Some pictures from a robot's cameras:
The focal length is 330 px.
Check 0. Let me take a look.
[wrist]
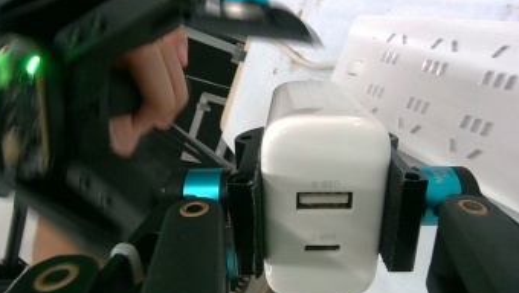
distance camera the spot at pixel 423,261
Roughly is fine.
8 in

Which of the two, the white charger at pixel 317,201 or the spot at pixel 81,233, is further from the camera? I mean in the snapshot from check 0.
The spot at pixel 81,233

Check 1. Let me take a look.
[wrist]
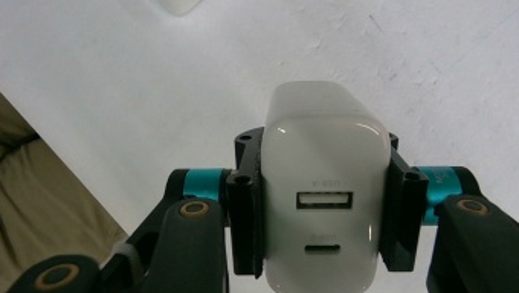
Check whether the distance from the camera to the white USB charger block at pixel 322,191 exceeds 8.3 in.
No

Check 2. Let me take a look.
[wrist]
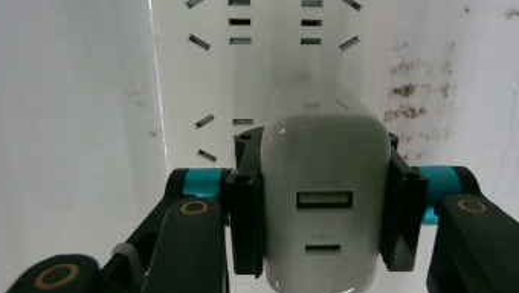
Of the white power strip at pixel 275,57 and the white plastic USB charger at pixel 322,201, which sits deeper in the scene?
The white power strip

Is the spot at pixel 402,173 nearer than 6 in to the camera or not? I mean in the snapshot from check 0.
Yes

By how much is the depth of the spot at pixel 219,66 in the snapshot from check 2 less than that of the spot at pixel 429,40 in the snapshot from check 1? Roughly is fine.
4 in

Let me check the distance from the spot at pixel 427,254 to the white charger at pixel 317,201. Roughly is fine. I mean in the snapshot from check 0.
6 in

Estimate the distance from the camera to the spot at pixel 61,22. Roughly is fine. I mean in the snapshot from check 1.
10 in

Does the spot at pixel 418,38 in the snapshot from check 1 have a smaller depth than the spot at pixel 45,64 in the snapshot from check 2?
No

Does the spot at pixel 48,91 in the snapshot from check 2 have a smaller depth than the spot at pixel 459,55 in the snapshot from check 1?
Yes

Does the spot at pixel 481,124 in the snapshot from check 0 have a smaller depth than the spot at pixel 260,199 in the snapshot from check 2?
No

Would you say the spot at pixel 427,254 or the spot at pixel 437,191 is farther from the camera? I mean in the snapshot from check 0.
The spot at pixel 427,254

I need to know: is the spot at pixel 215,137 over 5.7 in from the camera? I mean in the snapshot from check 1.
Yes

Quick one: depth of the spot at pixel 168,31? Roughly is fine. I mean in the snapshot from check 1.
10 in

